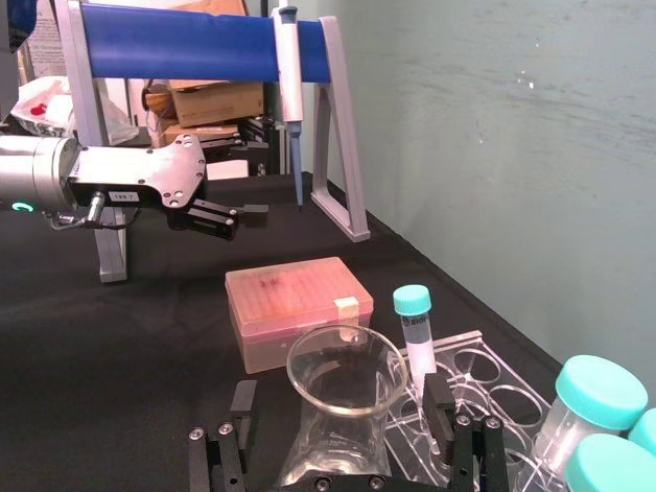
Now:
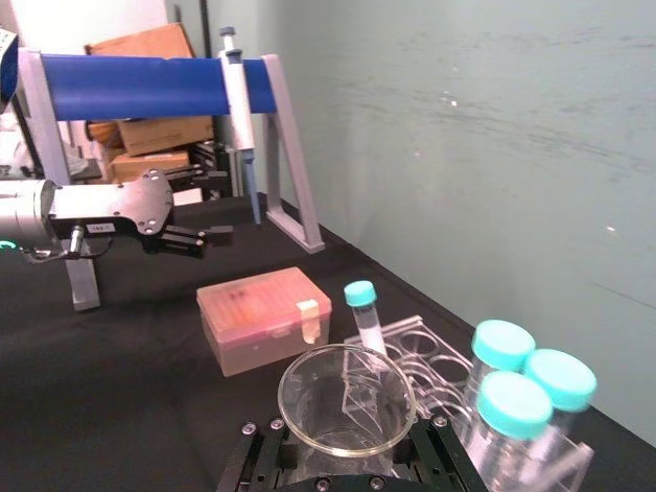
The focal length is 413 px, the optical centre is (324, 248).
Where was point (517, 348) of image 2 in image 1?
[624, 401]
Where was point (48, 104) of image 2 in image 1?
[85, 58]
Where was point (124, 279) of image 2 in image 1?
[156, 253]
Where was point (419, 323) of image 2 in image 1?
[478, 339]
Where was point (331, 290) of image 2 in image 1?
[374, 288]
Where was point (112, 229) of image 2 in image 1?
[135, 198]
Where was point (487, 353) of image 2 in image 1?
[578, 400]
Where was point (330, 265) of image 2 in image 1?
[375, 258]
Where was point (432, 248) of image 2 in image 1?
[488, 246]
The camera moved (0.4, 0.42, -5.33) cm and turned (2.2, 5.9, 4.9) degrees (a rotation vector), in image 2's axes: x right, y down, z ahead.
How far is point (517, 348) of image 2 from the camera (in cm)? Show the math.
Same point in image 1: (624, 401)
Lens distortion: small
Corrected for the turn = (624, 401) rotated by (-2.2, -5.9, -4.9) degrees = (578, 385)
Parallax in x = 578 - 517 = 61 px
Pixels from centre = 578 - 324 = 254 px
Depth = (focal length × move right - pixels from centre × move ahead) / parallax = (413 × 0.4 - 254 × (-5.33)) / 61 = (165.2 - (-1353.82)) / 61 = 1519.02 / 61 = 24.9 cm
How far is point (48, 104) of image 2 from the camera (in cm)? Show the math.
Same point in image 1: (85, 58)
Lens distortion: small
Corrected for the turn = (85, 58) rotated by (-2.2, -5.9, -4.9) degrees = (13, 88)
Parallax in x = 13 - 48 = -35 px
Pixels from centre = 13 - 324 = -311 px
Depth = (focal length × move right - pixels from centre × move ahead) / parallax = (413 × 0.4 - (-311) × (-5.33)) / (-35) = (165.2 - 1657.63) / (-35) = -1492.43 / (-35) = 42.6 cm
